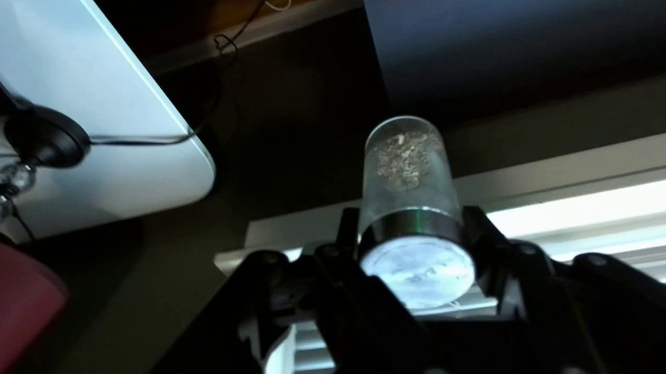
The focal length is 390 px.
The camera is separated from point (40, 61) by 42 cm.
The camera is separated from point (56, 123) by 46 cm.
The camera is separated from the white table at (100, 76) by 44 cm.
The camera is separated from the cut-off pale table at (111, 114) by 47 cm.
